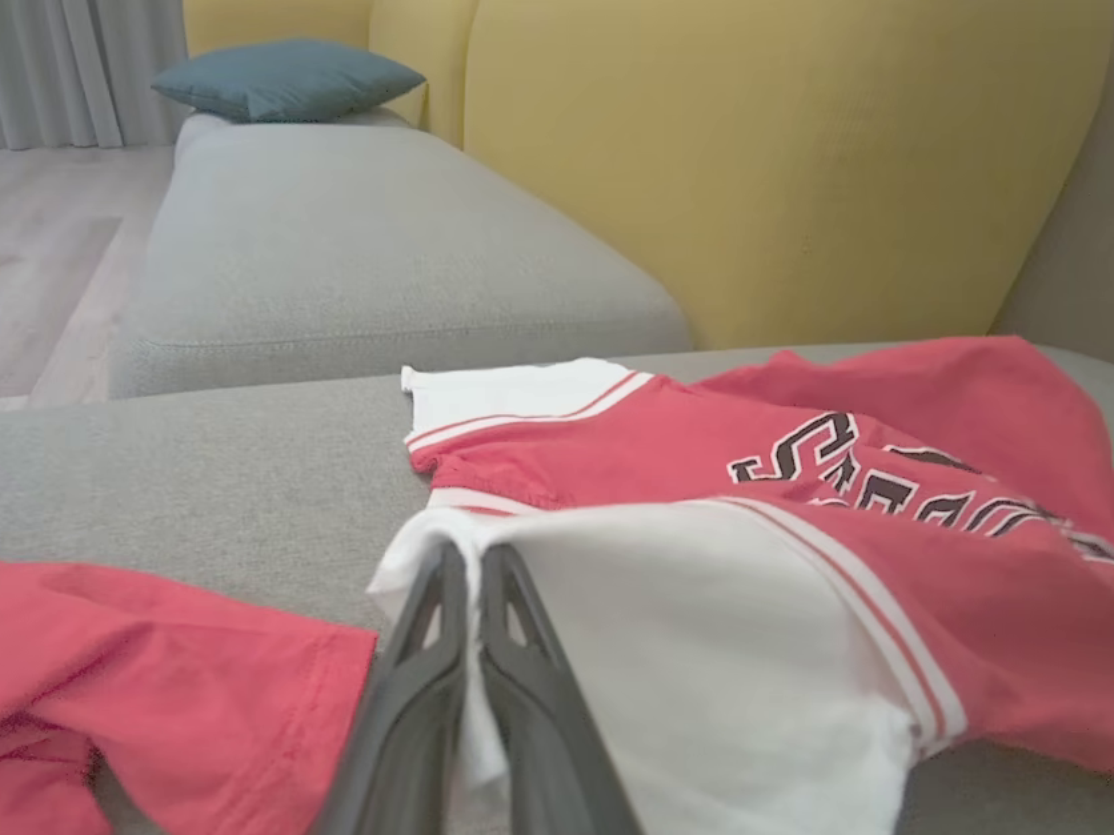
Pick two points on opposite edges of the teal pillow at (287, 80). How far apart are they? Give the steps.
Actual size ≈ 64.4 cm
Opposite edges: (153, 80), (424, 80)
Apparent size = 424 - 153 = 271 px
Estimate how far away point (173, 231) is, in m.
0.727
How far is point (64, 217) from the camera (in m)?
1.990
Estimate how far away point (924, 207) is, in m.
0.566
